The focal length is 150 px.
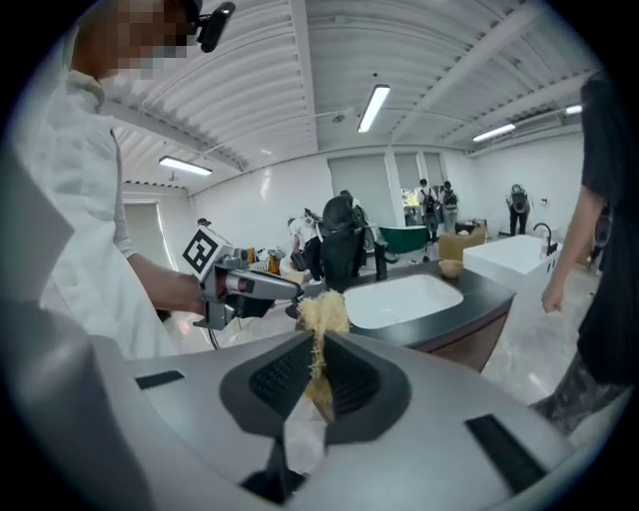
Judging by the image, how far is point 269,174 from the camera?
338.0 centimetres

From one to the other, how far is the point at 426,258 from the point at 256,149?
407.1cm

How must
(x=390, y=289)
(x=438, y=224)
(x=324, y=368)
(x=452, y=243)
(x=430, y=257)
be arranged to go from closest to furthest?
(x=324, y=368)
(x=390, y=289)
(x=452, y=243)
(x=430, y=257)
(x=438, y=224)

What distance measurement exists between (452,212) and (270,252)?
4600 millimetres

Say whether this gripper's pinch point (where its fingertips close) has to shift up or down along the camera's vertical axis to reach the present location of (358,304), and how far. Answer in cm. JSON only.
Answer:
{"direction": "down", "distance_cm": 13.2}

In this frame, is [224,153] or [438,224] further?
[438,224]

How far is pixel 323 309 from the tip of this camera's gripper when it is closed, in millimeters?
22

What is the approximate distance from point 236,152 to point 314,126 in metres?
1.705

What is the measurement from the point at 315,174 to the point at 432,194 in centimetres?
288.2

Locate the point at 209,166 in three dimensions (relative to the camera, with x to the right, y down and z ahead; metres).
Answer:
(-2.439, -1.954, 2.526)

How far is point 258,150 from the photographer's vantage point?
2741mm

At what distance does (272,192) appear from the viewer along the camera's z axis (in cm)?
346.3

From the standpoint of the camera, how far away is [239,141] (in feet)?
7.232

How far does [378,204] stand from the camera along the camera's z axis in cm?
363.9

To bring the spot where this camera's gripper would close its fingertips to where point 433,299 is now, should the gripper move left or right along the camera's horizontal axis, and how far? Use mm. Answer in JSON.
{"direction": "right", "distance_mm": 415}

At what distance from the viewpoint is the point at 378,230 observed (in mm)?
3477

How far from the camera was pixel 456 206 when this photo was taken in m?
2.888

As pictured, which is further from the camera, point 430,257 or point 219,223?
point 219,223

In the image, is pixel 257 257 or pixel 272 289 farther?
pixel 257 257

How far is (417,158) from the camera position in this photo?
10.631 feet

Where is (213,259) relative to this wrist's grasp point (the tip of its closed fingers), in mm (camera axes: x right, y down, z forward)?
(-141, -48, 73)

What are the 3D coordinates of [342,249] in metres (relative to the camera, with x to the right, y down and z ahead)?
(0.123, -0.042, 0.870)

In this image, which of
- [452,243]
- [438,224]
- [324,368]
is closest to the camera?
[324,368]

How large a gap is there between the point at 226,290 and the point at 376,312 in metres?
0.456

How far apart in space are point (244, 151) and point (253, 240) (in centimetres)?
209.4

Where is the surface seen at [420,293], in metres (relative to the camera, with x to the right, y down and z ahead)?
(0.389, 0.148, 0.521)

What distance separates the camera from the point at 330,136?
2.812 meters
